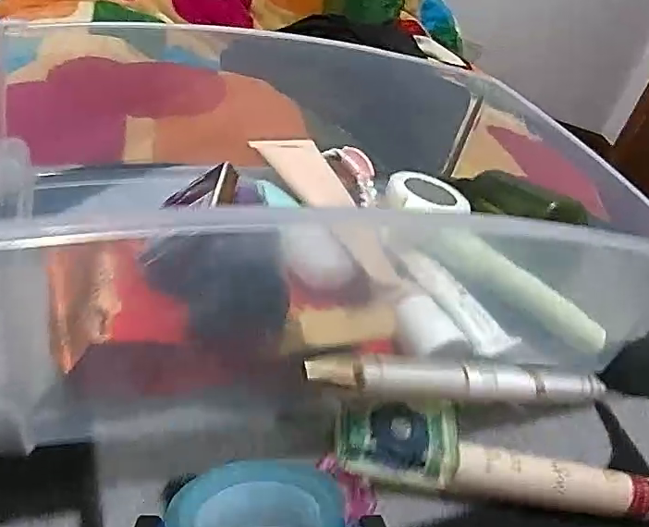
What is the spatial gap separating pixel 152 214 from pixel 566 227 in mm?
115

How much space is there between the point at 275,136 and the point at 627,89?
2.524 meters

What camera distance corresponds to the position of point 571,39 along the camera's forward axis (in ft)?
6.668

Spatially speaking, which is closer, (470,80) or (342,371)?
(342,371)

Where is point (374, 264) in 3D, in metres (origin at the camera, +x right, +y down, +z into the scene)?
(0.012, 0.000, 0.134)

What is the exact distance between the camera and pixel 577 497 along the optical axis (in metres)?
0.158

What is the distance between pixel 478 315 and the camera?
6.44 inches

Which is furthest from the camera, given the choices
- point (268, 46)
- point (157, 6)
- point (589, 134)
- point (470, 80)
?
point (589, 134)

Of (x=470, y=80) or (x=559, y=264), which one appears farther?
(x=470, y=80)

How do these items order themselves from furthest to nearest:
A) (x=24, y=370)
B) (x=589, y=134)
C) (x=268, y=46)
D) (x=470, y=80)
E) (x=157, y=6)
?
(x=589, y=134), (x=157, y=6), (x=470, y=80), (x=268, y=46), (x=24, y=370)

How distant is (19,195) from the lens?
0.222m

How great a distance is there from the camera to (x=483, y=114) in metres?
0.313

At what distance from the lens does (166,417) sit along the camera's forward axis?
14.6cm

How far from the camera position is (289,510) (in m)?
0.119

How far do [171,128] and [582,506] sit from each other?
230 millimetres

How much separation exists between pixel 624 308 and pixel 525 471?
0.085 metres

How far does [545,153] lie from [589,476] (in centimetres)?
16.9

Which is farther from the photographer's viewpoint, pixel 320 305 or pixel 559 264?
pixel 559 264

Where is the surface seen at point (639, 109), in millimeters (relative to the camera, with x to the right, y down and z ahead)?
(1371, -740, 2166)

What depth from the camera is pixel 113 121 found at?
24.1 cm

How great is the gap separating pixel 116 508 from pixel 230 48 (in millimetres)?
196

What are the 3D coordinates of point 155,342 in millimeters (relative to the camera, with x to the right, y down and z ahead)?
(-38, 17, 125)

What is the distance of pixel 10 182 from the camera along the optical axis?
0.216 meters
